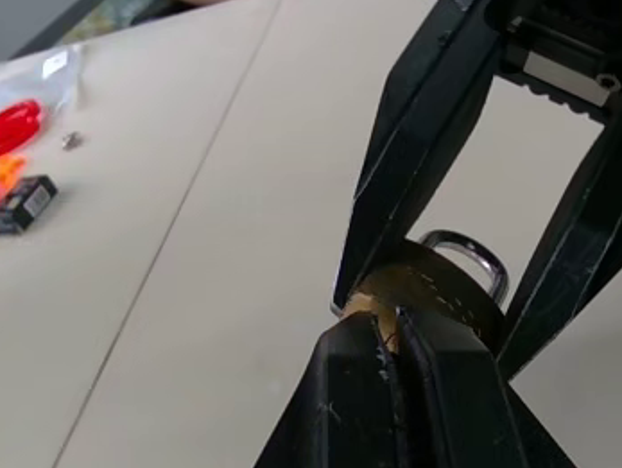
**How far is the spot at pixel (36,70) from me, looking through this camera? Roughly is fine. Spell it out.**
Sixty-eight centimetres

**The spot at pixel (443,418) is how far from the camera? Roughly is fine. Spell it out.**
Seven centimetres

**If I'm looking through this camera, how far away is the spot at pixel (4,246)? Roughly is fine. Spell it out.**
Forty-four centimetres

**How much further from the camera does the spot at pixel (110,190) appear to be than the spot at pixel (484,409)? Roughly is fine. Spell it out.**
Thirty-eight centimetres

